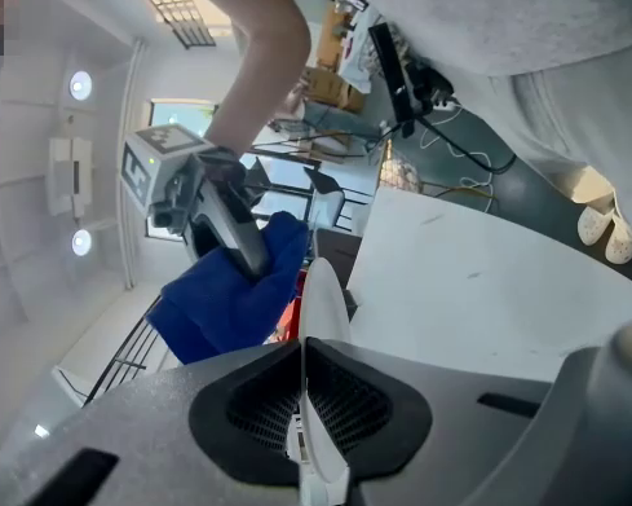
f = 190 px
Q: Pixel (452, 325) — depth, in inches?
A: 11.8 in.
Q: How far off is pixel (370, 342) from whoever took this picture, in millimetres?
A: 535 mm.
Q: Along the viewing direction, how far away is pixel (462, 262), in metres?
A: 0.302 m.
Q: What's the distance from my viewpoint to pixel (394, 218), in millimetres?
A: 504 mm.
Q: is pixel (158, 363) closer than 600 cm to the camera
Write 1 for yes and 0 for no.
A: 1
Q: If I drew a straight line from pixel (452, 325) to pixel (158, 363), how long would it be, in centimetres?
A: 410.6 cm.
